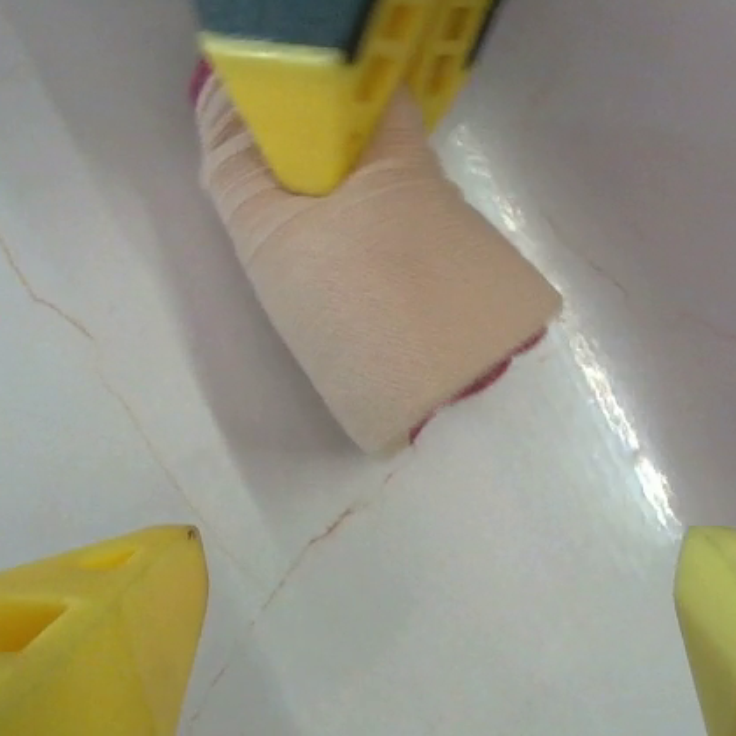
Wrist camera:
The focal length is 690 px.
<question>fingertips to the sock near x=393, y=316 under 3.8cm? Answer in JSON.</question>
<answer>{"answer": false}</answer>
